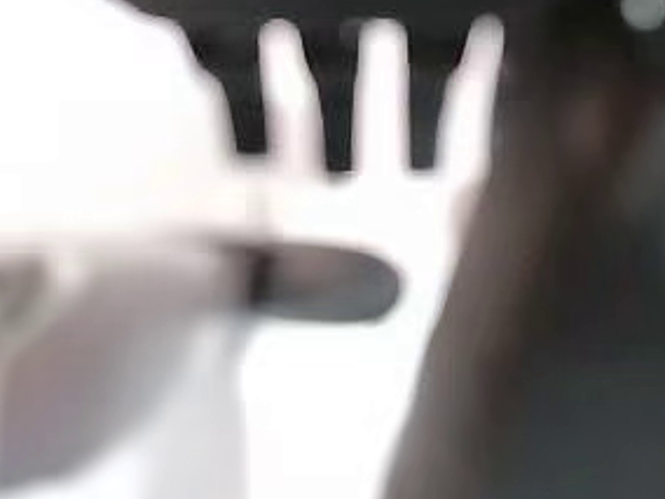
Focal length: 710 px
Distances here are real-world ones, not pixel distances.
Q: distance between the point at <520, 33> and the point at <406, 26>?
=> The actual distance between the point at <520, 33> and the point at <406, 26> is close to 0.012 metres.
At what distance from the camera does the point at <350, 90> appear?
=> Measured from the camera, the point at <350, 90> is 0.154 metres away.
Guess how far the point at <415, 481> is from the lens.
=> The distance between the lens and the point at <415, 481> is 0.088 metres.
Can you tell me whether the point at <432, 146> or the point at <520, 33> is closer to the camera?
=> Of the point at <432, 146> and the point at <520, 33>, nearest the camera position is the point at <520, 33>.
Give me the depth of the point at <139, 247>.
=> Measured from the camera, the point at <139, 247> is 0.332 metres away.
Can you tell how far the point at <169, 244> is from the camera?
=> From the lens, the point at <169, 244> is about 0.425 metres away.
